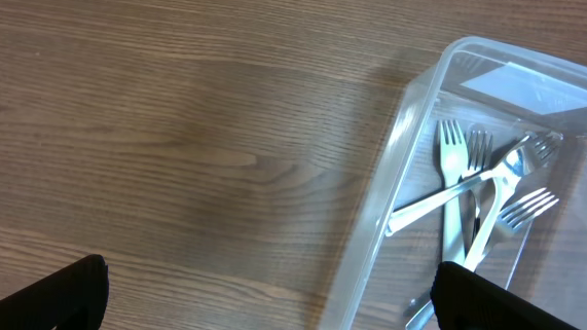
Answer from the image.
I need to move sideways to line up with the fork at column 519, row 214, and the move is twenty-four centimetres right.
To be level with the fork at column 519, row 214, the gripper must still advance twenty centimetres.
